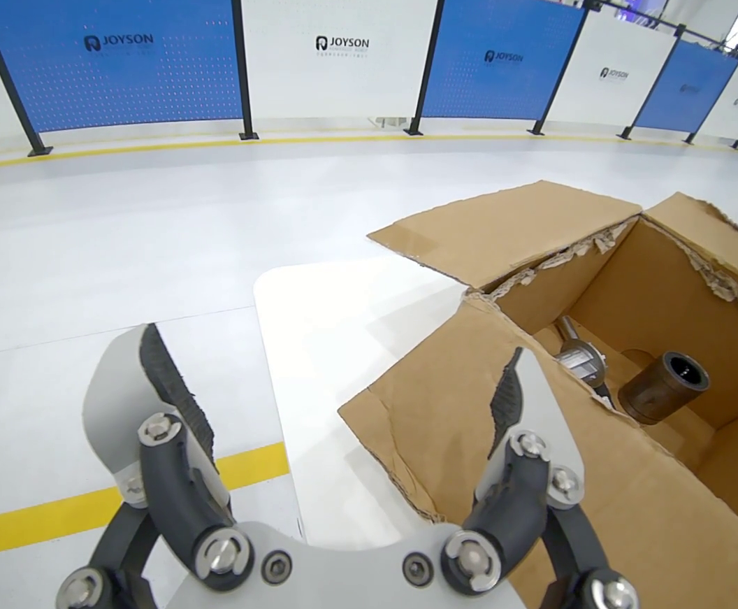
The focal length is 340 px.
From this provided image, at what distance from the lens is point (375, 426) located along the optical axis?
0.198 meters

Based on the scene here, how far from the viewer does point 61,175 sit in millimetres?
1826

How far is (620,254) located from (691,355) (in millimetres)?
140

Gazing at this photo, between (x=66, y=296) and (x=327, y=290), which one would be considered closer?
(x=327, y=290)

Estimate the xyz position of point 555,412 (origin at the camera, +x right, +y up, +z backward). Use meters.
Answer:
(0.055, -0.032, -0.099)

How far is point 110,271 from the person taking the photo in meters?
1.331

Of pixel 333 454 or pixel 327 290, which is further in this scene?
pixel 327 290

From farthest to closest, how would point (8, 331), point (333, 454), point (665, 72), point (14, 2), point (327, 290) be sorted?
point (665, 72) > point (14, 2) > point (8, 331) > point (327, 290) > point (333, 454)

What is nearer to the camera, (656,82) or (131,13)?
(131,13)

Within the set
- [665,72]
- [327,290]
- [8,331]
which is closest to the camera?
[327,290]

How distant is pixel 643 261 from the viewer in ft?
1.305

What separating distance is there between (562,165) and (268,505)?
3.397 meters

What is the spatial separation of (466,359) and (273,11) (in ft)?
8.877

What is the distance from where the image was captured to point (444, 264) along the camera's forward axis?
0.821 feet

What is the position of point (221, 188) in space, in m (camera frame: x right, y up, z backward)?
(-0.856, 0.675, -1.931)

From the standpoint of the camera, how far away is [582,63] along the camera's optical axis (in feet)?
10.829

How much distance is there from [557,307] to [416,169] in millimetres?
2309

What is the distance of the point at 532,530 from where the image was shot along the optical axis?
66 millimetres

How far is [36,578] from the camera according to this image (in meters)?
0.602

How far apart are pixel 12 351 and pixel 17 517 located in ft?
1.952

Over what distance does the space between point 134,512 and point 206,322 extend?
1270 millimetres

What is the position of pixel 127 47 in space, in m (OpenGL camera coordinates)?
(-1.408, 1.519, -1.878)

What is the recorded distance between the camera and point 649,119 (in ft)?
13.227
